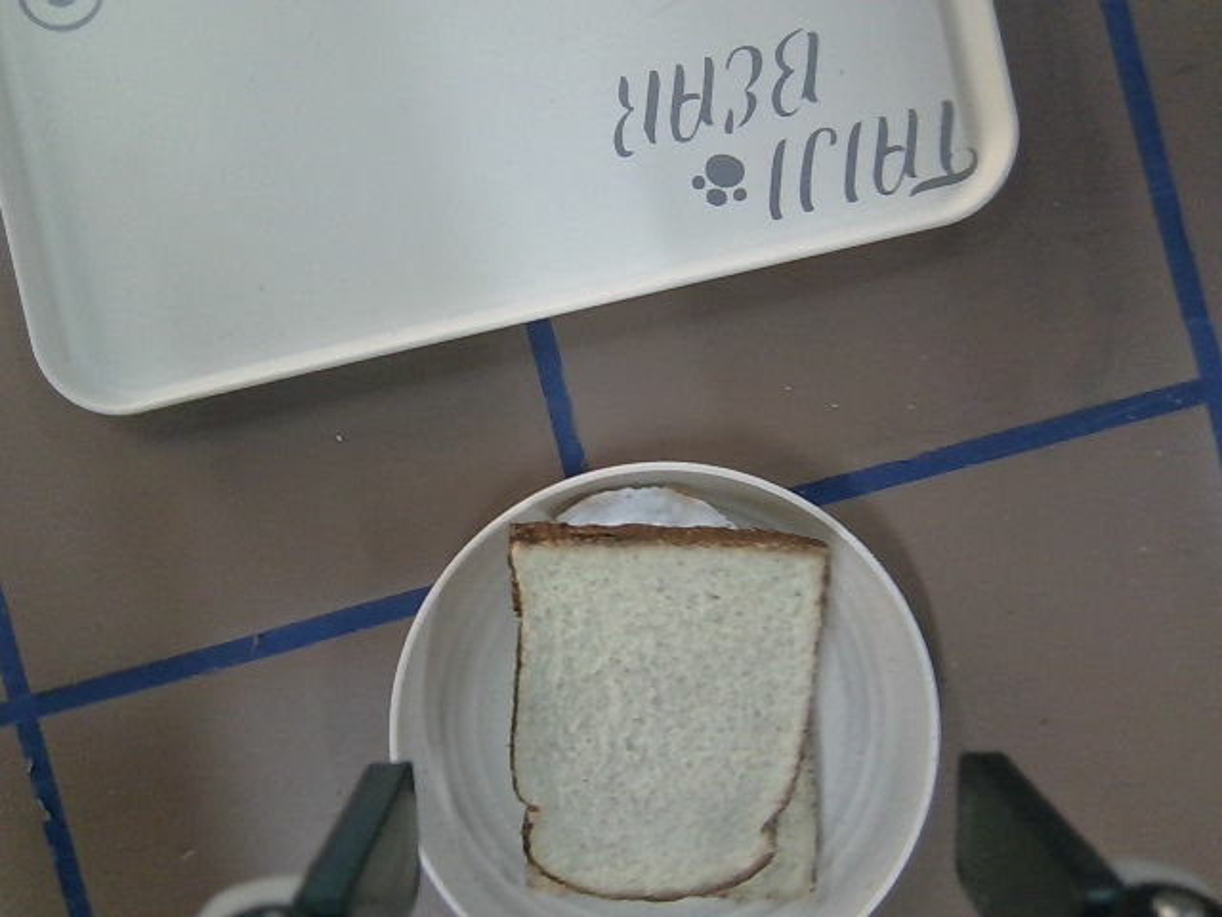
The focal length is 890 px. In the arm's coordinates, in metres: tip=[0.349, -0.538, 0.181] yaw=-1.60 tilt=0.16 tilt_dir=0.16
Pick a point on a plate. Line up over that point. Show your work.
Plate: at (875, 696)
Spot straight below the gripper: (664, 643)
Error right in the picture ≈ 0.080 m
Error up in the picture ≈ -0.026 m
Picture right, in the arm's axes = (cos(yaw), sin(yaw)) = (cos(-1.60), sin(-1.60)) = (-0.029, -1.000)
Picture up, in the arm's axes = (-sin(yaw), cos(yaw)) = (1.000, -0.029)
Move = error right × picture right + error up × picture up = 0.080 × (-0.029, -1.000) + (-0.026) × (1.000, -0.029) = (-0.028, -0.079) m
Goal = tip + move = (0.349, -0.538) + (-0.028, -0.079) = (0.321, -0.617) m
Distance to move = √((-0.028)² + (-0.079)²) = 0.084 m
Lined up already (within 0.02 m)? 0.084 ≥ 0.02, so no
